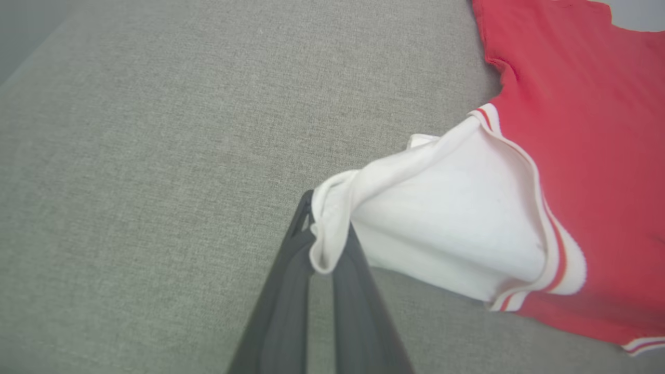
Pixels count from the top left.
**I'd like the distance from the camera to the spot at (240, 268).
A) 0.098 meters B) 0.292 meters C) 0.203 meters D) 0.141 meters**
D

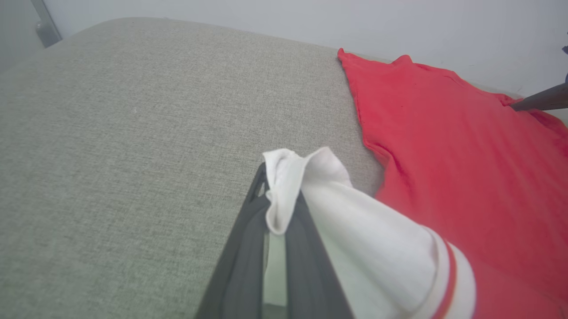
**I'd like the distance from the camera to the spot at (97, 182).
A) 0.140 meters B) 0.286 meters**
A

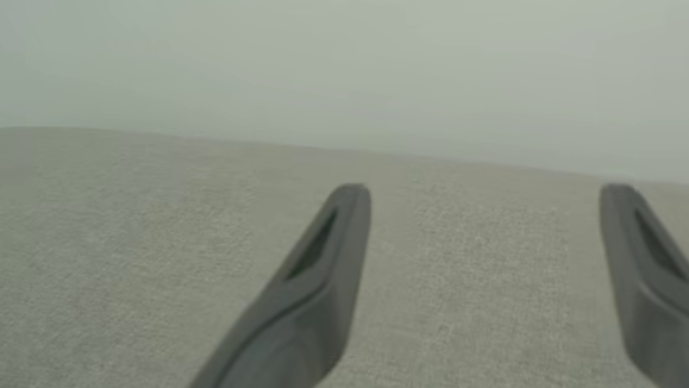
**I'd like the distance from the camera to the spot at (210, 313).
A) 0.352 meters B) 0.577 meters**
A

